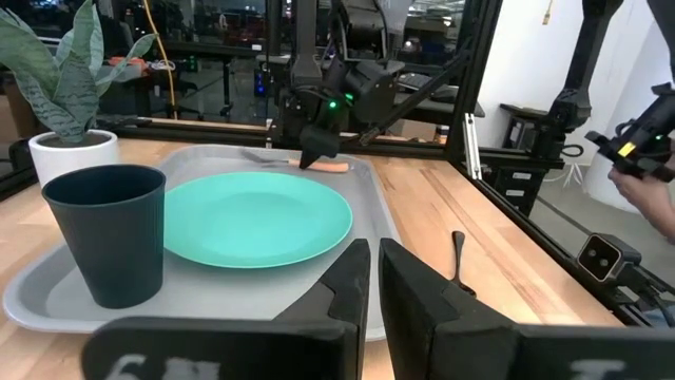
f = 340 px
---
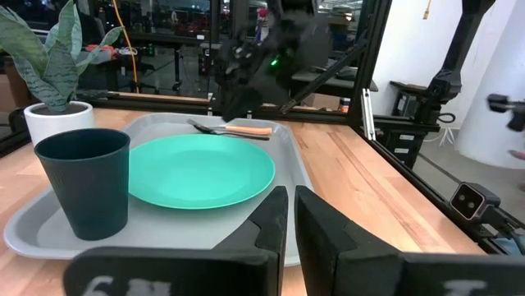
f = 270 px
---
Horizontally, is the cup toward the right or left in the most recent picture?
left
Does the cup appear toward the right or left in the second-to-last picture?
left
